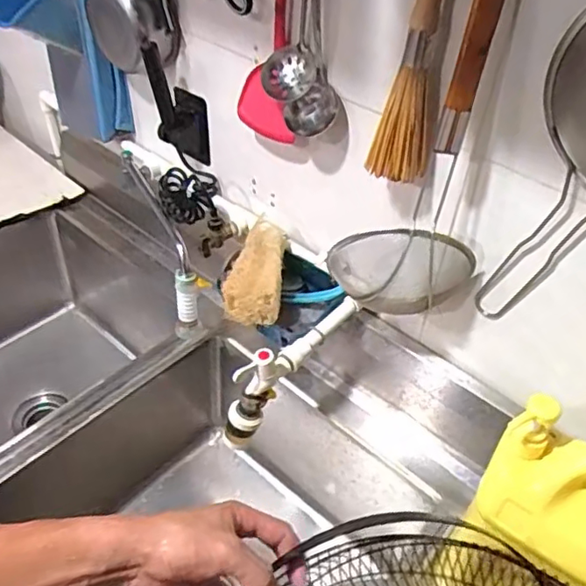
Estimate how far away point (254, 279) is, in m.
0.843
